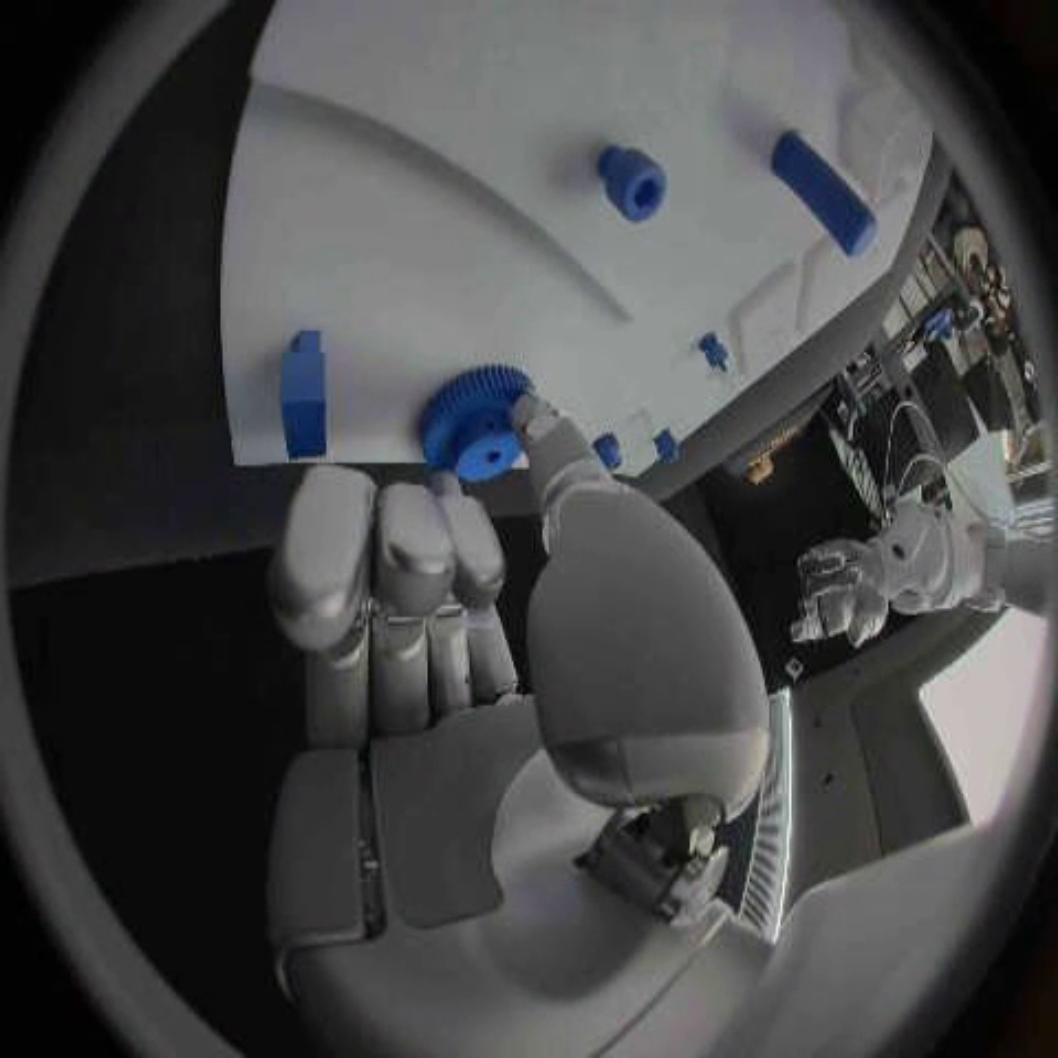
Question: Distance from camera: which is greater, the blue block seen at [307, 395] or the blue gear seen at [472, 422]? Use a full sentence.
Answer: Of the two, the blue block seen at [307, 395] and the blue gear seen at [472, 422], the farther is the blue gear.

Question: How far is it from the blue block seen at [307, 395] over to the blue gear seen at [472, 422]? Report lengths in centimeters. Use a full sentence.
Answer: A straight line from the blue block seen at [307, 395] to the blue gear seen at [472, 422] would be 6.8 cm long.

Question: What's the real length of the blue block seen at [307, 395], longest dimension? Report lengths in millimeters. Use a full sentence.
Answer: At full length, the blue block seen at [307, 395] measures close to 32 mm.

